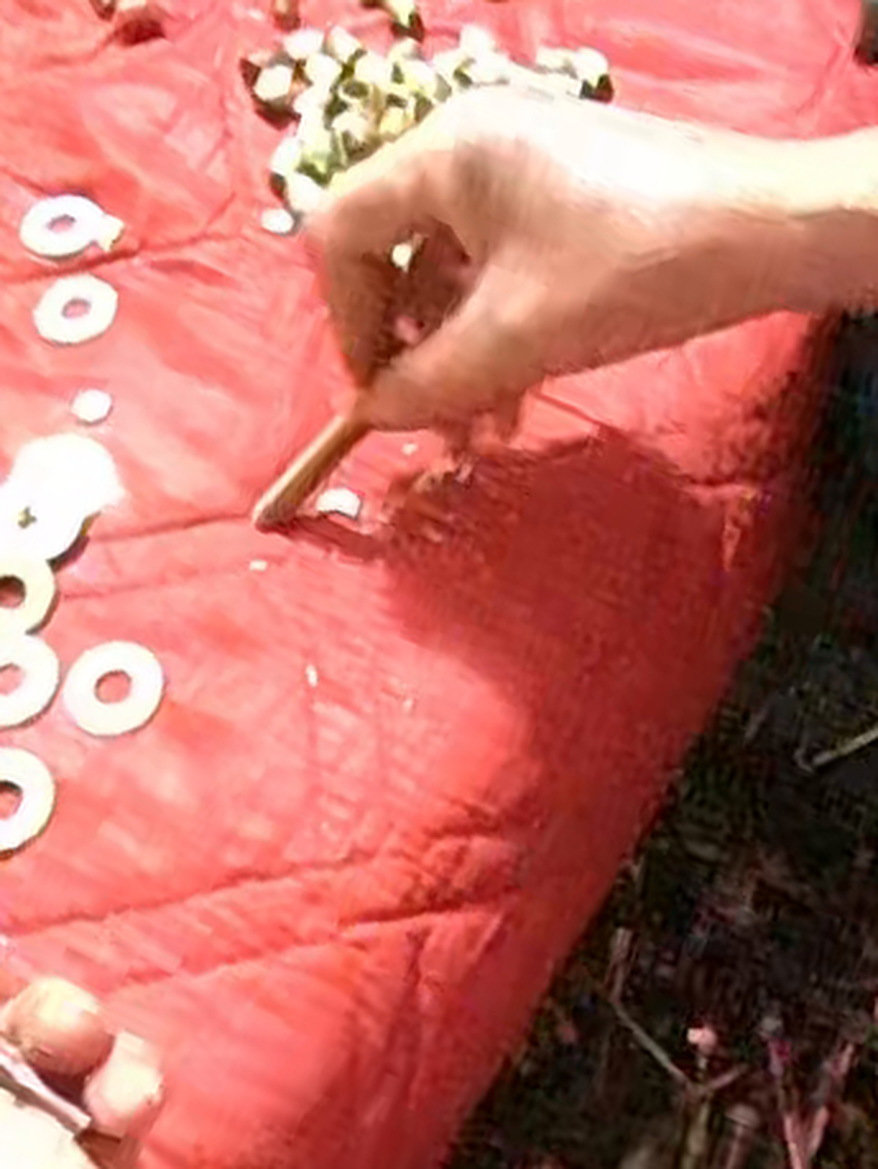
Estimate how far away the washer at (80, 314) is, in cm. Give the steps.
Edge pixels: (33, 310), (117, 310)
Real size ≈ 2.5 cm
Apparent size = 117 - 33 = 84 px
Focal length ≈ 1540 px
Depth = focal length · real size / apparent size = 1540 · 2.5 / 84 = 45.8 cm
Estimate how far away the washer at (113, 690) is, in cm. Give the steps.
Edge pixels: (61, 690), (164, 690)
Real size ≈ 2.6 cm
Apparent size = 164 - 61 = 103 px
Depth = focal length · real size / apparent size = 1540 · 2.6 / 103 = 38.9 cm
